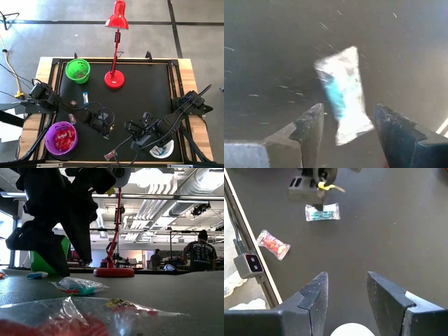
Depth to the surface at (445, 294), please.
13.1 inches
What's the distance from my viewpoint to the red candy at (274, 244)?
13.8 inches
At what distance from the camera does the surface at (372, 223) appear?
13.8 inches
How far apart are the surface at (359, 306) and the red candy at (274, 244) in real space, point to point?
9.5 inches
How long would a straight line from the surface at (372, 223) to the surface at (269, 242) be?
9.6 inches
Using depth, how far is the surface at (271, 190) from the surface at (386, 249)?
12.2 inches
